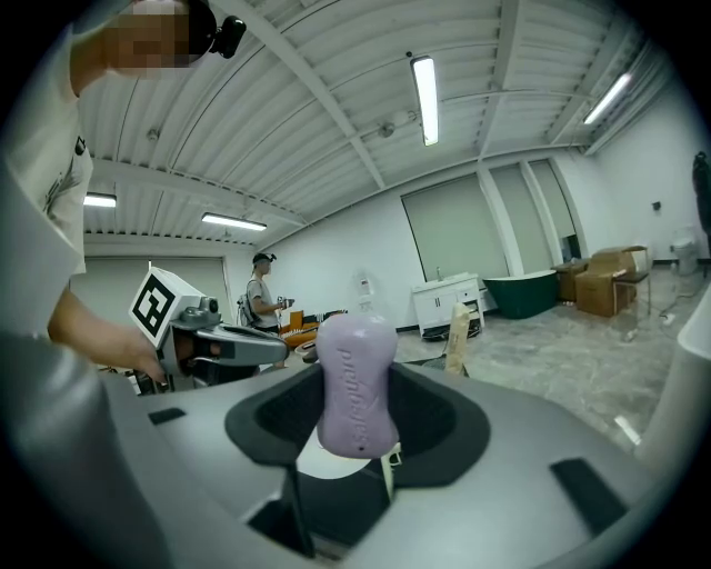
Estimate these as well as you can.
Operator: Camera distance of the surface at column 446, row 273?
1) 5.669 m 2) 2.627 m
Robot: 2
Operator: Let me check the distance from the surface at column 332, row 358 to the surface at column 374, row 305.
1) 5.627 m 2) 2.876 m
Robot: 2
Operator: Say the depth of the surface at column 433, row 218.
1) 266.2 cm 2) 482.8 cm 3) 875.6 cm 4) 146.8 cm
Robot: 1
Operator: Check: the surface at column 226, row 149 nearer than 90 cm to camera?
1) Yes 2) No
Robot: 2
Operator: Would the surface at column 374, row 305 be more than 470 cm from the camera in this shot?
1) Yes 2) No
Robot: 2
